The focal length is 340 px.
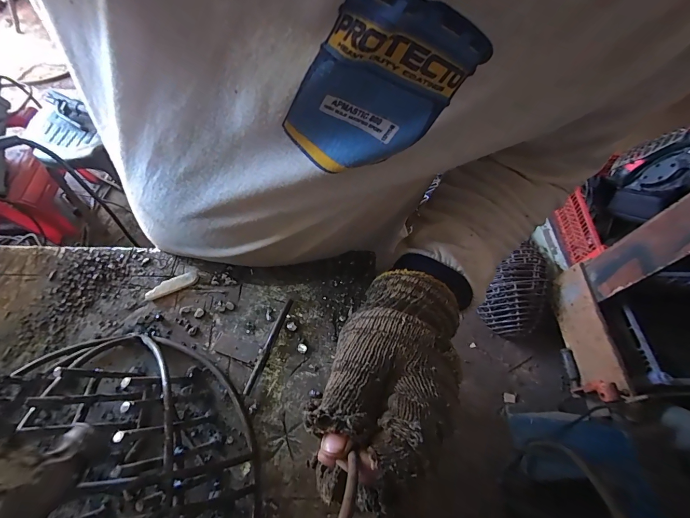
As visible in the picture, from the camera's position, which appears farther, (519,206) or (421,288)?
(519,206)

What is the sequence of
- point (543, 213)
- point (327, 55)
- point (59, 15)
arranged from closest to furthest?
point (327, 55) < point (59, 15) < point (543, 213)

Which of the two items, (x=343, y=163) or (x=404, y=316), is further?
(x=404, y=316)

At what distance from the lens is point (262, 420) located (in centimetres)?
27.2

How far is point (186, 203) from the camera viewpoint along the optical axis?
24.5cm

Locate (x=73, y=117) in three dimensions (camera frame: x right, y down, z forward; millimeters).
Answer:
(-852, -446, 1075)

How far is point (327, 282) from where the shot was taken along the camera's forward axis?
0.319 meters

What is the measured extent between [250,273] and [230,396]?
0.109 meters

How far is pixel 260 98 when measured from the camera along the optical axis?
182 mm

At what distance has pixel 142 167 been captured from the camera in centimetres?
24.1

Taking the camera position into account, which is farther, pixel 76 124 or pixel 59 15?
pixel 76 124

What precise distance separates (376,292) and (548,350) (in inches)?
44.77

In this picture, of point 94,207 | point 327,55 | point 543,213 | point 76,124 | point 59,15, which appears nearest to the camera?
point 327,55

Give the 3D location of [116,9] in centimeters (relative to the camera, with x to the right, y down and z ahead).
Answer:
(-10.4, -11.4, 15.6)

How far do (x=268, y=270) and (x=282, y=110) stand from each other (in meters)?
0.173

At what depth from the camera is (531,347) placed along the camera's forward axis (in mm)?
1173

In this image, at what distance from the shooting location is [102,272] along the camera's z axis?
32.9 centimetres

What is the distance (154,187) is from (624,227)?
1332mm

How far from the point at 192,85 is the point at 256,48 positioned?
0.047 meters

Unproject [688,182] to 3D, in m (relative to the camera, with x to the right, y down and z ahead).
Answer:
(0.901, -0.199, 0.896)

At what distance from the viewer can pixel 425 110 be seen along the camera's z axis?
176mm

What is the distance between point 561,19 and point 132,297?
36.6cm

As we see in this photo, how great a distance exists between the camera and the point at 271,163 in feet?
0.705
